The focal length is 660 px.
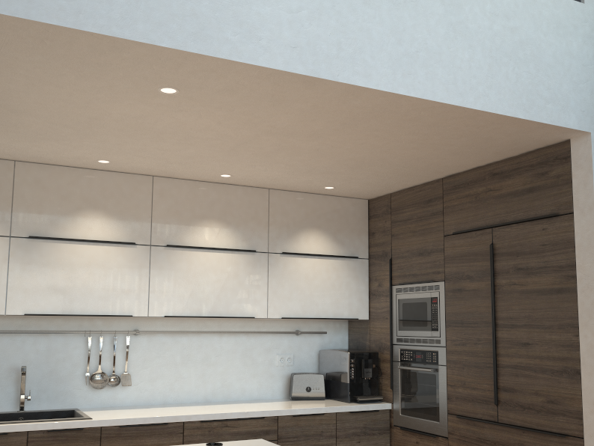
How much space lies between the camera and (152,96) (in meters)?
2.94

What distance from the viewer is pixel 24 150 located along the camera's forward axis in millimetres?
3859

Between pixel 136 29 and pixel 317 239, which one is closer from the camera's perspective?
pixel 136 29

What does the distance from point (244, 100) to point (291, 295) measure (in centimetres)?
214

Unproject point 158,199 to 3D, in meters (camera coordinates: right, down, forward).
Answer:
(-0.93, -0.16, 4.48)

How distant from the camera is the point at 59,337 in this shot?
437cm

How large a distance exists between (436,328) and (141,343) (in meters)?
2.03

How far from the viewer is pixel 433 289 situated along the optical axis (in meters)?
4.47

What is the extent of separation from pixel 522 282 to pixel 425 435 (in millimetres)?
1318

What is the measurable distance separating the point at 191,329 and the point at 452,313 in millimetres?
1857

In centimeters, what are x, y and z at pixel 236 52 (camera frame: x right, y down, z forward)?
(-23, -65, 255)

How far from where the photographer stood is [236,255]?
4.68 metres

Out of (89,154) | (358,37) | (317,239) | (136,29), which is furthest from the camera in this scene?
(317,239)

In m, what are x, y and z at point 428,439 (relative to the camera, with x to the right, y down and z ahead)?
(0.87, 1.44, 4.37)

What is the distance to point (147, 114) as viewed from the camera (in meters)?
3.20

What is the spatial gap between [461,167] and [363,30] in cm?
161

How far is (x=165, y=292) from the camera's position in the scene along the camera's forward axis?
4.41 meters

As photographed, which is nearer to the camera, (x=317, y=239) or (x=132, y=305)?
(x=132, y=305)

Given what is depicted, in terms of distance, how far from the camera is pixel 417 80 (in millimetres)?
2943

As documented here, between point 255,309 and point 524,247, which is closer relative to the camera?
point 524,247

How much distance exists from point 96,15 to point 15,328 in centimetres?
264

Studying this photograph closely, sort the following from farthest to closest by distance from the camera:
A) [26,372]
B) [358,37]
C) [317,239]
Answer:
[317,239] → [26,372] → [358,37]

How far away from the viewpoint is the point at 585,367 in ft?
10.9
